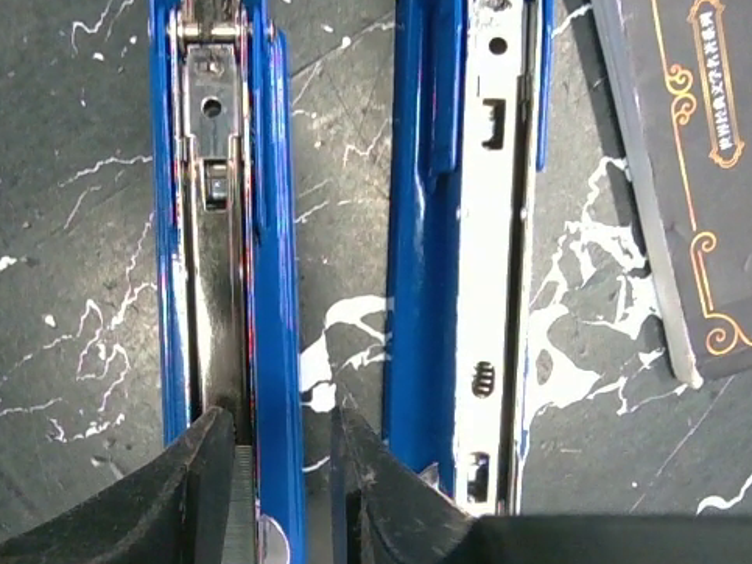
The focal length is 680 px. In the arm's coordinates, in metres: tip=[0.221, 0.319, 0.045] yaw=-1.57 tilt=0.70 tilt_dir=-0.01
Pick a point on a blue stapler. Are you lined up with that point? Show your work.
Blue stapler: at (226, 260)
Going straight down, the gripper lands at: (277, 413)
Gap right in the image ≈ -0.011 m
Gap up in the image ≈ 0.035 m
Image right, in the arm's axes = (cos(yaw), sin(yaw)) = (cos(-1.57), sin(-1.57)) = (0.001, -1.000)
Image up, in the arm's axes = (-sin(yaw), cos(yaw)) = (1.000, 0.001)
Move = gap right × image right + gap up × image up = -0.011 × (0.001, -1.000) + 0.035 × (1.000, 0.001) = (0.035, 0.011) m
Target = tip + move = (0.221, 0.319) + (0.035, 0.011) = (0.256, 0.330) m
Length of the move = √(0.035² + 0.011²) = 0.037 m
Lined up (within 0.02 m)? 0.037 ≥ 0.02, so no
